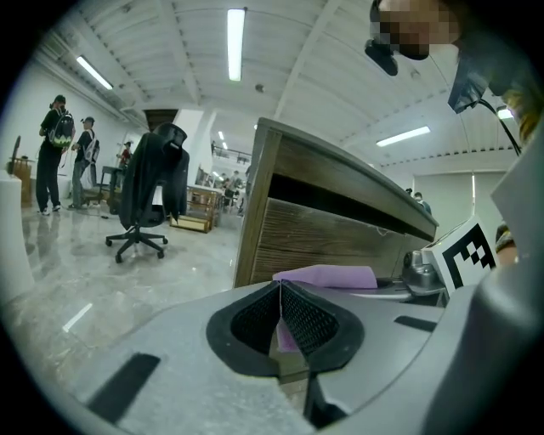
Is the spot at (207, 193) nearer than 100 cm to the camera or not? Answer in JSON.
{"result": false}
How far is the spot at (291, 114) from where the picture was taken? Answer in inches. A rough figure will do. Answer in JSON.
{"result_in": 97}
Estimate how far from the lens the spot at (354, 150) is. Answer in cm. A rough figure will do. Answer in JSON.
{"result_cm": 318}
